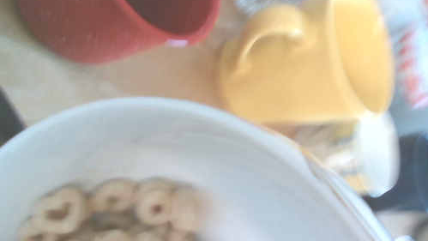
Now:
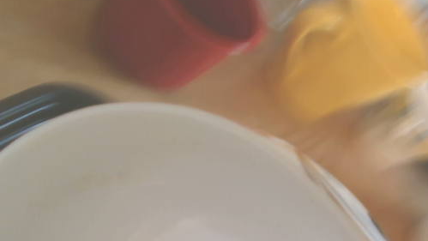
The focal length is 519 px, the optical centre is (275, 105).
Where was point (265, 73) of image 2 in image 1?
[217, 59]
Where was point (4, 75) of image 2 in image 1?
out of view
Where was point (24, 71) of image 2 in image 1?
out of view
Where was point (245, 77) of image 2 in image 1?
[192, 61]
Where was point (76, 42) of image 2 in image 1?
out of view
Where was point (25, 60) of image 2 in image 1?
out of view
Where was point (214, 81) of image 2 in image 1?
[152, 60]
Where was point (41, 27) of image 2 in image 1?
out of view
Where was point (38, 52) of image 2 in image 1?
out of view
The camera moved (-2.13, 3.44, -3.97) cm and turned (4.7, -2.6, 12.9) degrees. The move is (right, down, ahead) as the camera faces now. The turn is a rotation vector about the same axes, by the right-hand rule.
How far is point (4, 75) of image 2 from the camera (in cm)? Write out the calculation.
In image 1: out of view, so can't triangulate
Depth: about 27.3 cm
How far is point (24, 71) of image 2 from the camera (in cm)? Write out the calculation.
In image 1: out of view, so can't triangulate
Depth: about 28.2 cm
